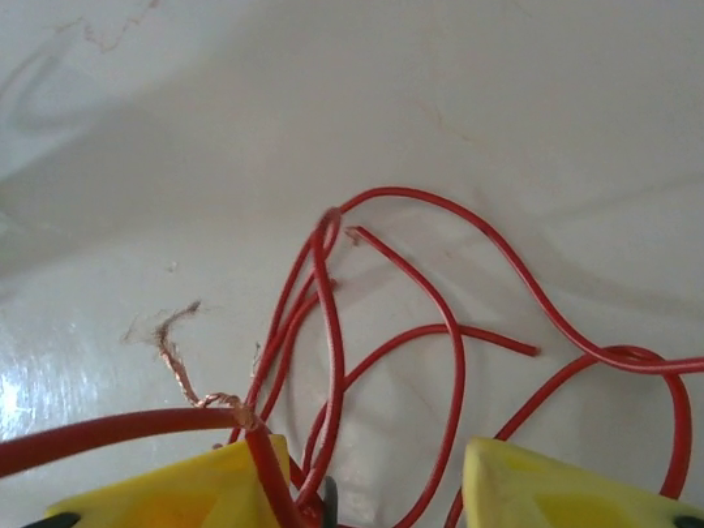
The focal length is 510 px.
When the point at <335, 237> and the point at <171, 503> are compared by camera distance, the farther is the point at <335, 237>.
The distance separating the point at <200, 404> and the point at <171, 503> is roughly 14 cm.
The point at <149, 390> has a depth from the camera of 22 cm.
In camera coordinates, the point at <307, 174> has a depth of 21 cm.
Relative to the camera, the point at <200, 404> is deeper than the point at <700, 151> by 6 cm.
